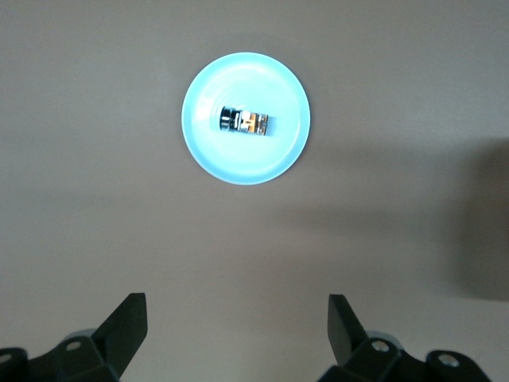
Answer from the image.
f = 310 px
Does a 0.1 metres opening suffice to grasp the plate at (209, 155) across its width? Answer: no
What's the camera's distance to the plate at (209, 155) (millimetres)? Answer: 468 millimetres
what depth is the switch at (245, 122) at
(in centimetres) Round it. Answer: 43 centimetres
